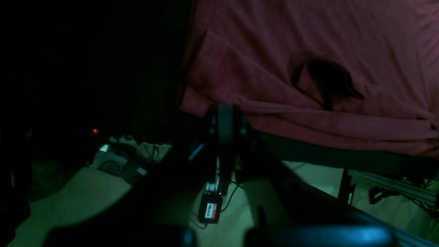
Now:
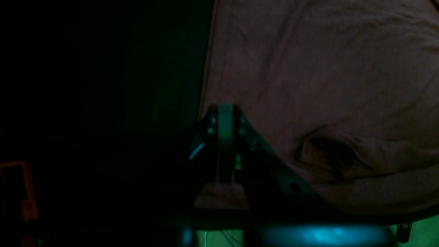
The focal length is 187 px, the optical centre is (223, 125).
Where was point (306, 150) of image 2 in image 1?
[303, 75]
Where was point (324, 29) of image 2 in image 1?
out of view
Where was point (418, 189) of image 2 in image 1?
[391, 134]
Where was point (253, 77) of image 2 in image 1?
out of view
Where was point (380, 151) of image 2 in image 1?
[367, 91]
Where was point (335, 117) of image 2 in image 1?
[332, 49]
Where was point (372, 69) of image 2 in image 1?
[369, 11]
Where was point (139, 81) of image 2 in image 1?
out of view
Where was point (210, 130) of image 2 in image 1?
on the gripper
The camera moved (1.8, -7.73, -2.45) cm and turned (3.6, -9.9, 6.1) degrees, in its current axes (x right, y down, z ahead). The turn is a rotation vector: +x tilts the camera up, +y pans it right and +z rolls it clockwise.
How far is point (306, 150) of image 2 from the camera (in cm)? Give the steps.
In image 1: (303, 75)
Lens distortion: small
Without the rotation = (303, 75) rotated by (-3.6, 9.9, -6.1) degrees = (337, 73)
Disparity in y = 73 - 150 = -77 px
Pixels from centre = 73 - 125 = -52 px
Depth = (focal length * move down - pixels from centre * move ahead) / disparity = (187 * (-7.73) - (-52) * (-2.45)) / (-77) = (-1445.51 - 127.4) / (-77) = -1572.91 / (-77) = 20.4 cm
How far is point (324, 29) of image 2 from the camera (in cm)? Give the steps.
In image 1: out of view, so can't triangulate
Depth by eye ≈ 21.1 cm
